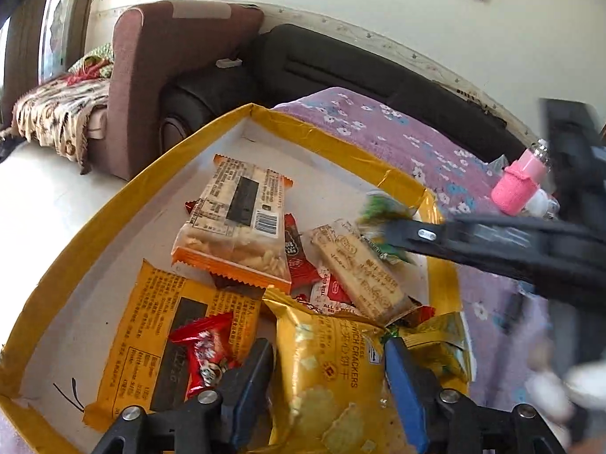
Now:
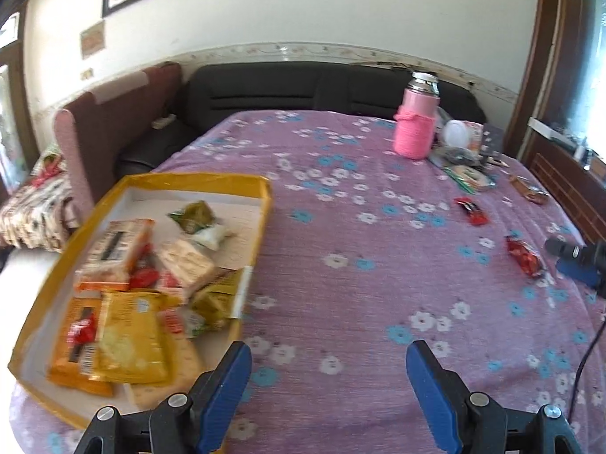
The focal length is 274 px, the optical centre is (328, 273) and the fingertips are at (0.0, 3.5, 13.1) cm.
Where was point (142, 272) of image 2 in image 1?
[291, 263]
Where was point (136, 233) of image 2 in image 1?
[277, 193]
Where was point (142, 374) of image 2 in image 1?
out of view
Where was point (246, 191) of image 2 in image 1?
[401, 194]
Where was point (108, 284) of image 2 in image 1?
[245, 270]
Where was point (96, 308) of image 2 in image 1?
[213, 310]
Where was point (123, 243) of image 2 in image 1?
[262, 202]
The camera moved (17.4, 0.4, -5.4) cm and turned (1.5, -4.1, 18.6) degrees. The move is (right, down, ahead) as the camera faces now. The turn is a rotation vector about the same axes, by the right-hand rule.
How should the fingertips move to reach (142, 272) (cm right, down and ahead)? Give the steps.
In image 1: (291, 263)
Lens distortion: too large to triangulate
Estimated depth ≈ 22.7 cm
Right of the camera ≈ -18.6 cm
Down from the camera ≈ -0.1 cm
From the fingertips = (right, down, depth) - fingertips = (-18.6, -0.1, 22.7) - (0.0, 3.5, 13.1) = (-18.6, -3.6, 9.6) cm
Would closing now pinch that exact spot? no
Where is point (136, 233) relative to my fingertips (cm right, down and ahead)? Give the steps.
In image 1: (277, 193)
Lens distortion: too large to triangulate
Estimated depth ≈ 24.6 cm
Right of the camera ≈ -21.3 cm
Down from the camera ≈ -4.5 cm
From the fingertips = (right, down, depth) - fingertips = (-21.3, -4.5, 24.6) - (0.0, 3.5, 13.1) = (-21.3, -8.0, 11.5) cm
Would closing now pinch that exact spot? no
